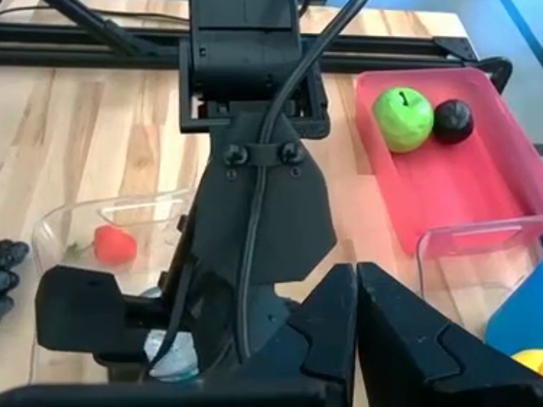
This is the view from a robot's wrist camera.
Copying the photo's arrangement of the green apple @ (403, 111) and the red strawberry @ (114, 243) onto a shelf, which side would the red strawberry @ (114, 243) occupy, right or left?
left

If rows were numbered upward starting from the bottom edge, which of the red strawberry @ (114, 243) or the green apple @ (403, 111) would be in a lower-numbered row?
the red strawberry

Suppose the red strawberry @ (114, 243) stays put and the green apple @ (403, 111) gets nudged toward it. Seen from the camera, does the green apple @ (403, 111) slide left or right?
left

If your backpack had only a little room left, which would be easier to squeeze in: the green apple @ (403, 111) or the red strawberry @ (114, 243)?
the red strawberry

